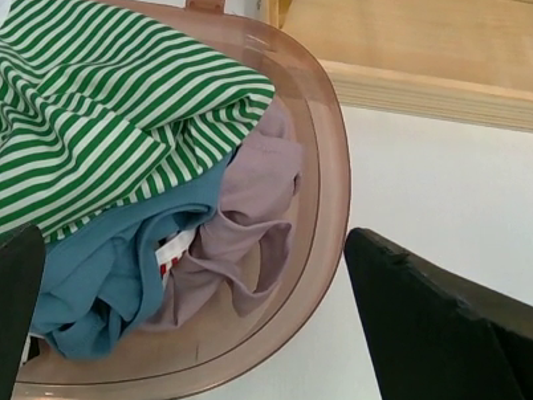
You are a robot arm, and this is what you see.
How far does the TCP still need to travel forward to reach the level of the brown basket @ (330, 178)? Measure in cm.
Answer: About 18 centimetres
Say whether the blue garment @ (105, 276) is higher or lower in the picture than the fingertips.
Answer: Lower
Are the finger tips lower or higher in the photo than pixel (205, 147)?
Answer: Lower
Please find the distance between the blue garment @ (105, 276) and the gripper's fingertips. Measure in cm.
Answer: About 21 centimetres
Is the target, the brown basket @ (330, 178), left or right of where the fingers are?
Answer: Right
